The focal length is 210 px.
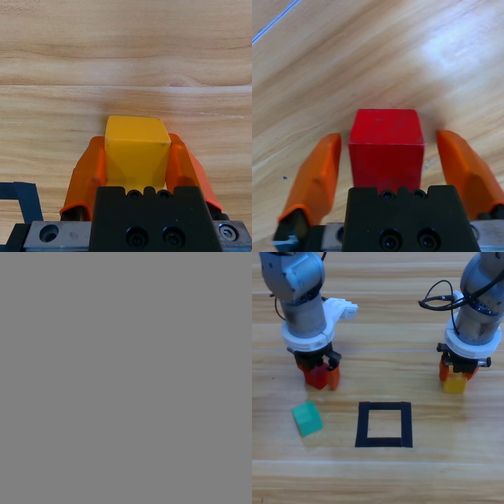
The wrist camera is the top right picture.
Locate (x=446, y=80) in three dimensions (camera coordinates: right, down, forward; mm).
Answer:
(42, -28, 128)

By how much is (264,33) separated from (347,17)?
0.049m

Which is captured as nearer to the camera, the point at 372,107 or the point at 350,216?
the point at 350,216

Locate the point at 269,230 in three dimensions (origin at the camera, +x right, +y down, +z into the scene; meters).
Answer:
(-0.118, 0.114, 0.221)

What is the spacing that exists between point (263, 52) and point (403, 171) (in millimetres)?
109

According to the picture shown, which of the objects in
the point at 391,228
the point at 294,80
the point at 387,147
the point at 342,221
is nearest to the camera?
the point at 391,228

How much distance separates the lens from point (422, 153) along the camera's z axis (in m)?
0.112

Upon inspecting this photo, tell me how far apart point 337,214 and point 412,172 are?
12.3cm

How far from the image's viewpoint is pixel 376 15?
0.111 m

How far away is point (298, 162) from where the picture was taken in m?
0.168

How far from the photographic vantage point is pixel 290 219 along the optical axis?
82mm

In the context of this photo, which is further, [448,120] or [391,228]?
[448,120]

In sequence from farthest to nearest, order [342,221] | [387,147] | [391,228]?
1. [342,221]
2. [387,147]
3. [391,228]

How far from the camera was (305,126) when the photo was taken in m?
0.149

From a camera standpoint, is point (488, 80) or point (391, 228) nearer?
point (391, 228)

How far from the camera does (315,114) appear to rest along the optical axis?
14.4 centimetres

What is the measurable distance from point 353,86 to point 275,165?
0.100 m

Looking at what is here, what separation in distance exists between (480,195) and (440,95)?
65mm

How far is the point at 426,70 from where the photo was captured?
0.411ft

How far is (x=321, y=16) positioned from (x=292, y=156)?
0.107 m

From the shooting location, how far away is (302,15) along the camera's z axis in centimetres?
11.2

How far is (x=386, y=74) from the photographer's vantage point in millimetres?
127

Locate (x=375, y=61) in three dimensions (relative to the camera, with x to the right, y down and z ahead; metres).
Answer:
(-0.002, -0.039, 0.123)
